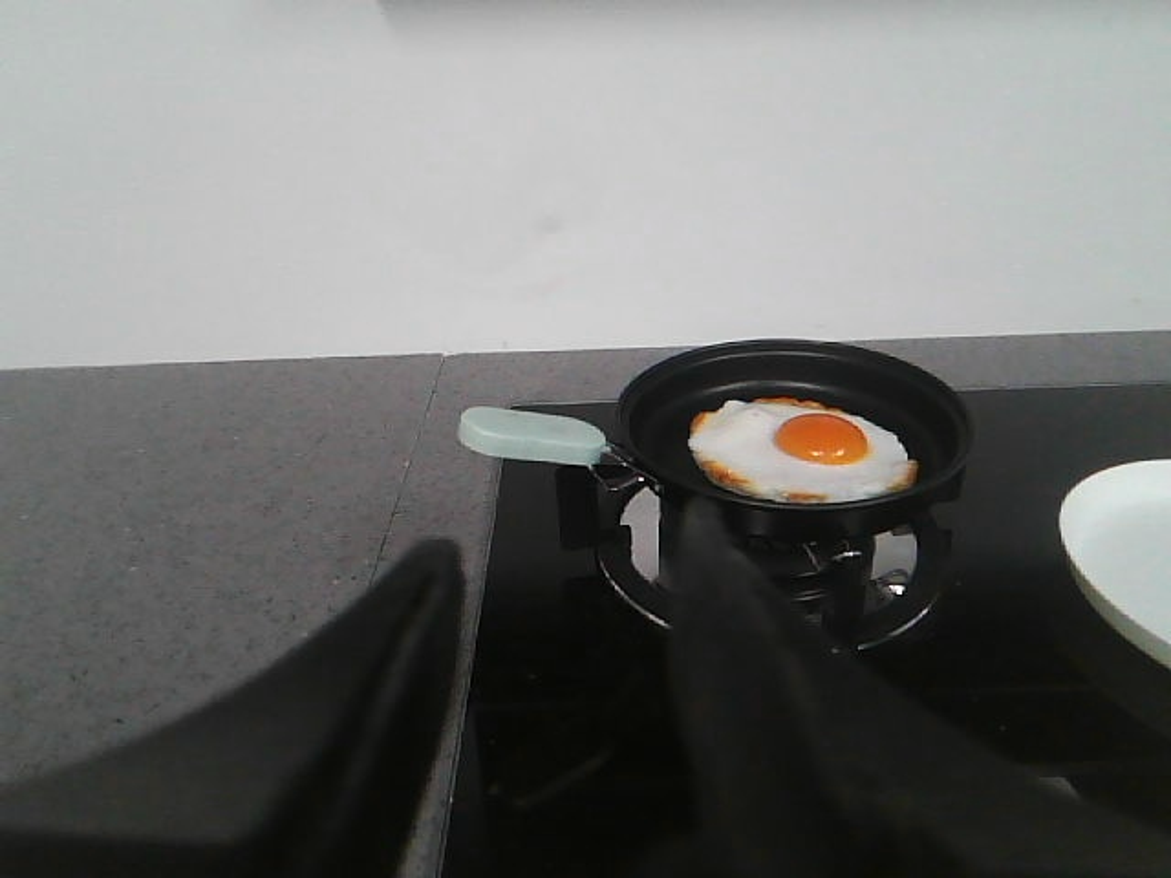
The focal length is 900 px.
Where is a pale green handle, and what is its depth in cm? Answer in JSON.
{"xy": [509, 434], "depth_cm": 36.8}
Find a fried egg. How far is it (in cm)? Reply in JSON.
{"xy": [782, 449], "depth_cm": 42.8}
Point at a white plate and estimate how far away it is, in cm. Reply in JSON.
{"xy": [1117, 513], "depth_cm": 47.8}
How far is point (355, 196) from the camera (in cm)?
66.4
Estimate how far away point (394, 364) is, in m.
0.711
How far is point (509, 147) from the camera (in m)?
0.648
